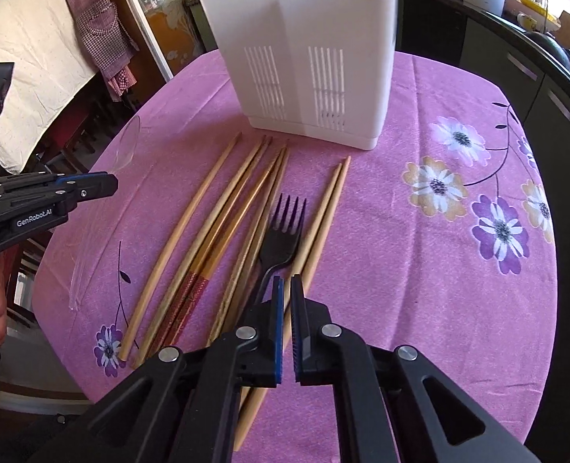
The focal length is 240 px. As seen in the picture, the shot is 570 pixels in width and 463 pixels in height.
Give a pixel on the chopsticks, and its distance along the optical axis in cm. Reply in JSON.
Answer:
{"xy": [205, 226], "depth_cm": 19.1}

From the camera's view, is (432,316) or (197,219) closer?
(432,316)

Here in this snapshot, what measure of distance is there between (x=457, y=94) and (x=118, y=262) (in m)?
0.45

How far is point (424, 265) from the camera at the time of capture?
0.15 m

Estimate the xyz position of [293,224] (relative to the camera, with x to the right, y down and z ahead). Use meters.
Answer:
(0.006, -0.005, 0.181)

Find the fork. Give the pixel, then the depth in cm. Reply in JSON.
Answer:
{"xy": [283, 233], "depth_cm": 17.8}

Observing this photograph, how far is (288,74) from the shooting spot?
15.9 cm

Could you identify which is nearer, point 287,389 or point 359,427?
point 359,427

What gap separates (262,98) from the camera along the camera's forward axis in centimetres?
19.4

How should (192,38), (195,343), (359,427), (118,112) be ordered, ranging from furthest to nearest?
1. (118,112)
2. (192,38)
3. (195,343)
4. (359,427)

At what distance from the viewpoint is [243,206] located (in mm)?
194

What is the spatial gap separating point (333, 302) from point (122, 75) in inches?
56.05

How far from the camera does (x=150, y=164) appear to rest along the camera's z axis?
0.25 m

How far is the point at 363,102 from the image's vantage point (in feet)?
0.51

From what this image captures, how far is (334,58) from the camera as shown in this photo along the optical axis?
0.431ft

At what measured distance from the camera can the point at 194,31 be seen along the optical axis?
114.6 centimetres

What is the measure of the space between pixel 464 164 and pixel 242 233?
0.702ft

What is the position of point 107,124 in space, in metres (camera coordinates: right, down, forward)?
(-1.451, -0.866, 1.463)

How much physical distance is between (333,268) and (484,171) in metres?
0.18
